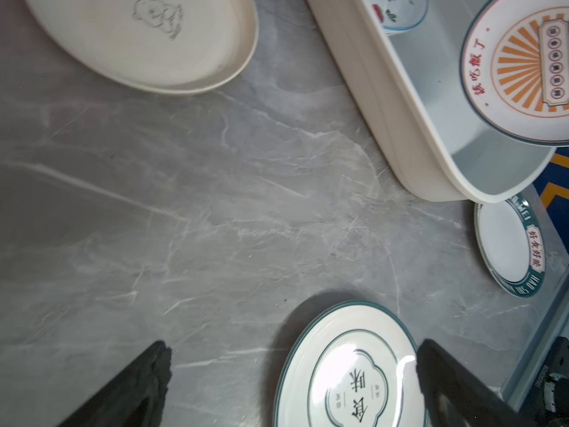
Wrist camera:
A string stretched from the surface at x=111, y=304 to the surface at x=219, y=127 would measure 17.8 cm.
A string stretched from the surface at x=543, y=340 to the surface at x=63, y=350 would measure 63.3 cm.
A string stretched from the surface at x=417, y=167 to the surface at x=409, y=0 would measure 26.9 cm.
